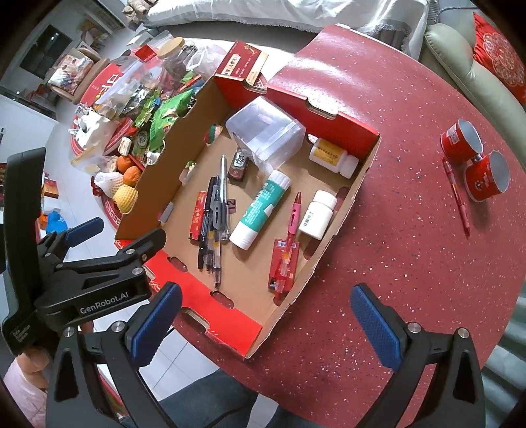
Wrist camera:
Q: Ignore everything else; how wide is the green glue stick? [centimetres] Return JSON.
A: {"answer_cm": 2.8}
Q: how long is the green glue stick actually, not in the image
[centimetres] Return JSON.
A: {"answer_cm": 11.0}
Q: Tell me how far it is between the red card @ (294, 260) and the pink pen @ (292, 217). [centimetres] Return JSON.
A: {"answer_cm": 5.6}
Q: The red bench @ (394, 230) is how far from the small white bottle @ (317, 213)? [centimetres] Return JSON.
A: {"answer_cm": 12.4}
